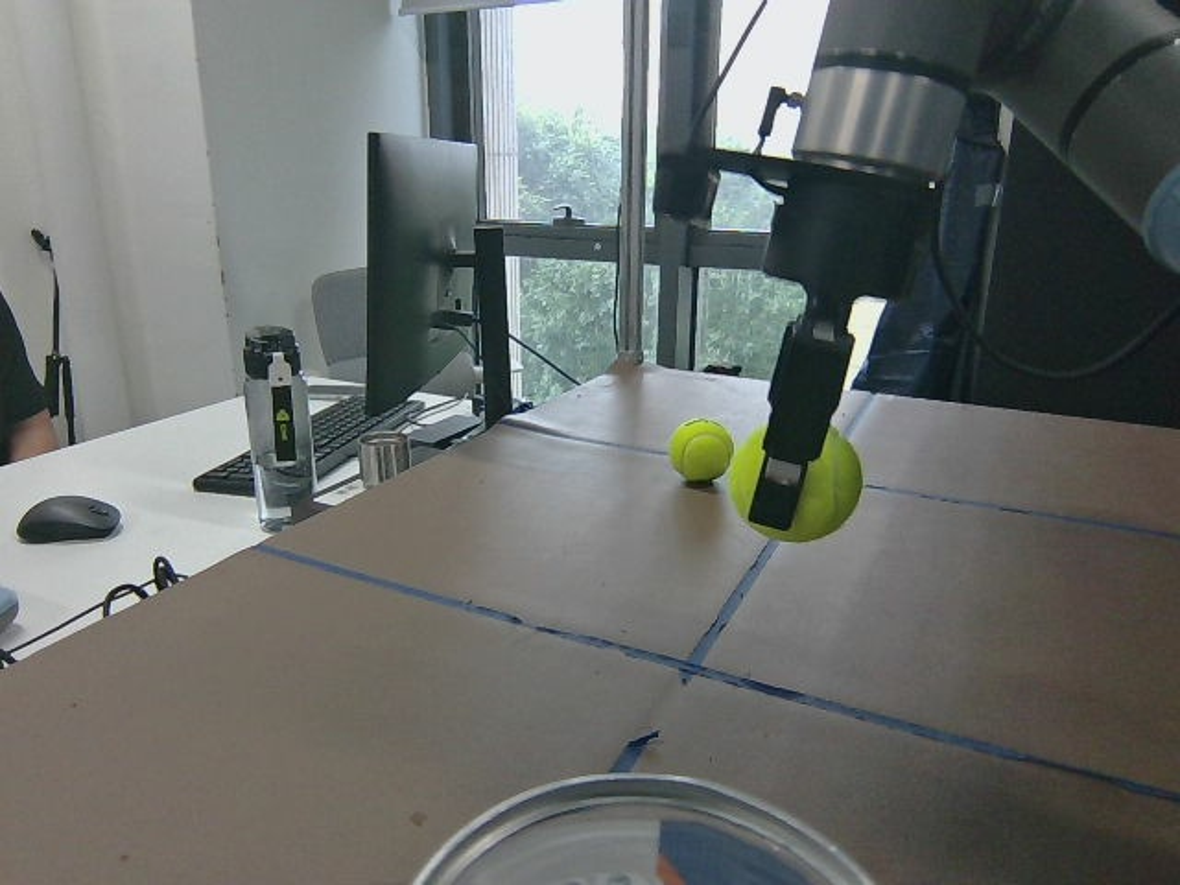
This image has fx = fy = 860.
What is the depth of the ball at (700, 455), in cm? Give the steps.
True span: about 6.5 cm
Endpoints: (700, 419), (700, 482)
Span in the image = 482 - 419 = 63 px
Distance from the camera = focal length * true span / span in the image = 860 * 6.5 / 63 = 88.7 cm
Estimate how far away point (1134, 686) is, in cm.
55.5
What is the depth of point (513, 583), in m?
0.686
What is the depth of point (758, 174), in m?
0.399
